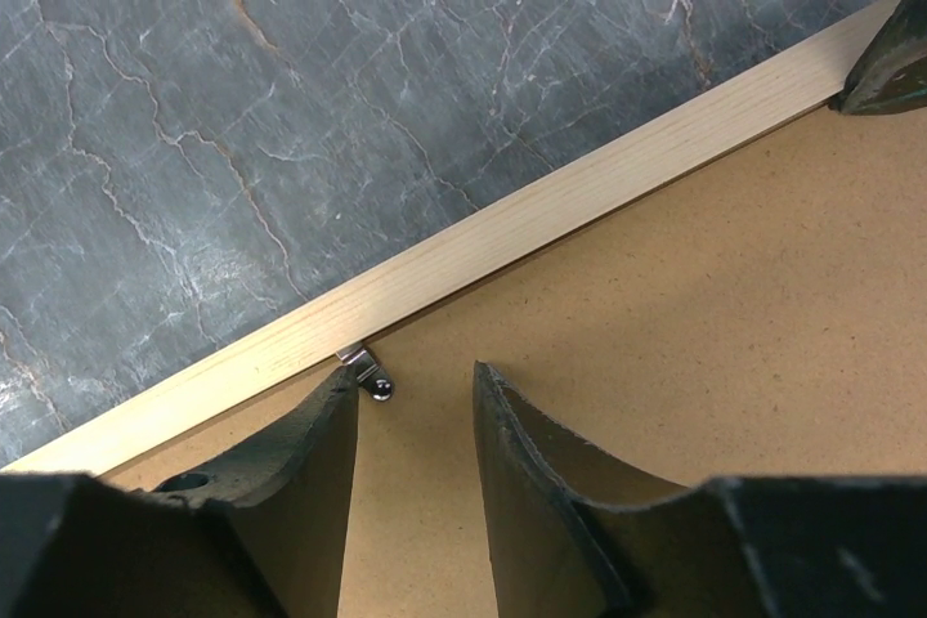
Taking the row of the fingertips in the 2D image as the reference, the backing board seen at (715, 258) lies above it.
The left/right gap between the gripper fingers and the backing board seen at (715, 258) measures 8cm to the right.
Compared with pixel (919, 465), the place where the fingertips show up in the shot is higher.
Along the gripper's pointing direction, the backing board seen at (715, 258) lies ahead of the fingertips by 3cm.
